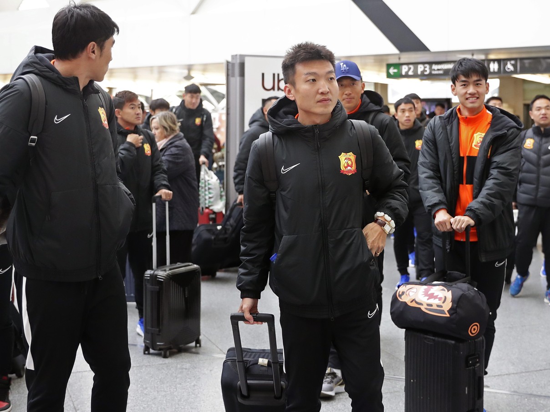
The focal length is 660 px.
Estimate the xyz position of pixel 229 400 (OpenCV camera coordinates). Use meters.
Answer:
(-0.20, 0.86, 2.91)

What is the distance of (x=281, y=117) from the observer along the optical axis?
2.67 m

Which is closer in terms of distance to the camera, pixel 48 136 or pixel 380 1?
pixel 48 136

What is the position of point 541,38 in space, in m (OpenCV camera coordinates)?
(4.25, -2.68, 10.77)

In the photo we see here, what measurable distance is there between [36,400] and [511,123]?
2.66 meters

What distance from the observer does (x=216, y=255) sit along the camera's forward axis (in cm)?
719

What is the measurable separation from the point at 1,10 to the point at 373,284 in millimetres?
17059

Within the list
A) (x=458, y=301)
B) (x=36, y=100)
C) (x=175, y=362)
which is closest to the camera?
(x=36, y=100)

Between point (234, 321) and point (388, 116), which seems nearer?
point (234, 321)

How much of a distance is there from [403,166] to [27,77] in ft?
6.98

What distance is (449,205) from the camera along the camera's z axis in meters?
3.60

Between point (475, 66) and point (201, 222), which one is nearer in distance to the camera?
point (475, 66)

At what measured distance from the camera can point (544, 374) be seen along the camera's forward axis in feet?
14.0

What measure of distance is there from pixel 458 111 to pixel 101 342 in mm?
2304

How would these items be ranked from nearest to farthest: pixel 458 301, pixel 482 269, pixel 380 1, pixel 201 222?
pixel 458 301 < pixel 482 269 < pixel 201 222 < pixel 380 1

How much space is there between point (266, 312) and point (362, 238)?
3417 mm

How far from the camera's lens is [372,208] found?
3217mm

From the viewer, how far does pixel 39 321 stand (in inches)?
94.0

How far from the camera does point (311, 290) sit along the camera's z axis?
2.43 meters

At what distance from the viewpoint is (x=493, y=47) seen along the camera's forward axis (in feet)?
36.4

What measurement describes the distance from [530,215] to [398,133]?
331 cm

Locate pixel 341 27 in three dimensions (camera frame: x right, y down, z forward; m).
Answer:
(1.22, -3.31, 12.33)

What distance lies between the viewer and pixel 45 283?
2.37 metres
